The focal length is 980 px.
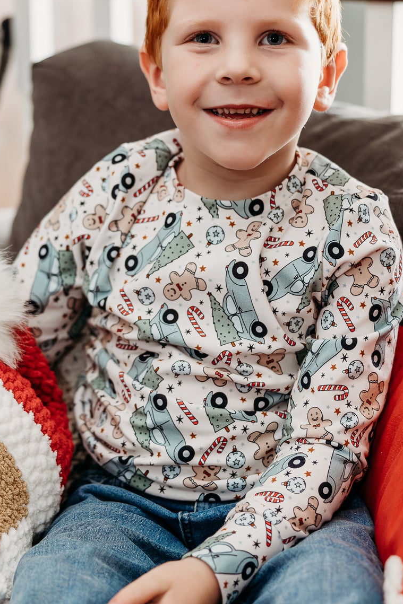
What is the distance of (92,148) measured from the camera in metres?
1.30

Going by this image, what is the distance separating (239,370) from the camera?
102cm

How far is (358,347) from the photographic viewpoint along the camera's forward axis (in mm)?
955

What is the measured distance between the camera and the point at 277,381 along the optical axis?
3.32 feet

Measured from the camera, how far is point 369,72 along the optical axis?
1596 mm

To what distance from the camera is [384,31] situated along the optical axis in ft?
5.12

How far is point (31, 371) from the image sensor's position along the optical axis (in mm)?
1023

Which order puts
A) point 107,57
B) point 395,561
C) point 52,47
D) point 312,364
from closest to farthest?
point 395,561, point 312,364, point 107,57, point 52,47

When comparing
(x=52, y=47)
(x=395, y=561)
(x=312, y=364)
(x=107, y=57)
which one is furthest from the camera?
(x=52, y=47)

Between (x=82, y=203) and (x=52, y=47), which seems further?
(x=52, y=47)

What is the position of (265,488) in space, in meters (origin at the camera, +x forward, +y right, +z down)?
(0.92, 0.06, 0.17)

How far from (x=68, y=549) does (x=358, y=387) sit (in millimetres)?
313

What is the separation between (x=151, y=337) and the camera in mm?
1041

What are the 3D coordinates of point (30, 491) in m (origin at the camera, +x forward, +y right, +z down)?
(0.95, -0.17, 0.18)

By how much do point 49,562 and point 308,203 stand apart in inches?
17.6

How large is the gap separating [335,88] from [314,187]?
11 cm

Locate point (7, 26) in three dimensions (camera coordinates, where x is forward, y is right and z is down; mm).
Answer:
(1683, -339, -481)

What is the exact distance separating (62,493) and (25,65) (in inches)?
49.4

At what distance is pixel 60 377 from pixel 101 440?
0.14 m

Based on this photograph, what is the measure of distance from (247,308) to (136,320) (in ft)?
0.40

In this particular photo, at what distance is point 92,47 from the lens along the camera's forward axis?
1.39 meters

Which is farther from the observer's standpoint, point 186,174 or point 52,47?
point 52,47
